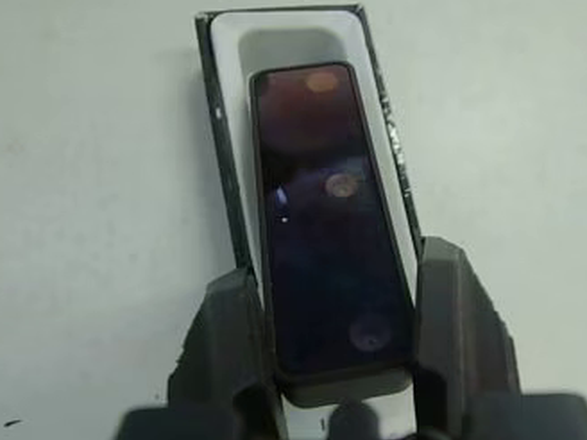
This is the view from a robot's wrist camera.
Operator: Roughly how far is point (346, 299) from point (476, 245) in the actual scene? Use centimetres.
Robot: Roughly 7.1 cm.
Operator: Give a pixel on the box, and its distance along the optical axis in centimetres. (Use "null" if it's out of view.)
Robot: (296, 25), 16.0 cm
